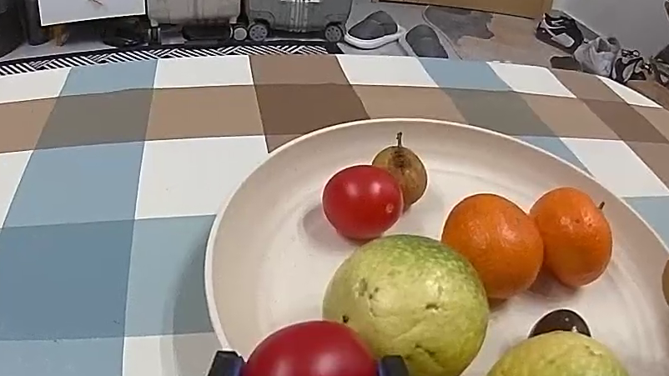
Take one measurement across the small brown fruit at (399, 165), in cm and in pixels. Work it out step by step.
True span: about 2.6 cm
Edges: (386, 148), (422, 196)
Apparent span = sqrt((422 - 386)^2 + (196 - 148)^2) = 60 px
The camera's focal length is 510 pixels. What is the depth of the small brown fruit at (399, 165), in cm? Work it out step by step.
Distance = focal length * true span / apparent span = 510 * 2.6 / 60 = 22.1 cm
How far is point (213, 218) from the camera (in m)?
0.224
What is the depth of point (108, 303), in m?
0.183
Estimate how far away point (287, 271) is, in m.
0.197
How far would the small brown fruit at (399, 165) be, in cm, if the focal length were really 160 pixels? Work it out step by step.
Distance = focal length * true span / apparent span = 160 * 2.6 / 60 = 6.9 cm
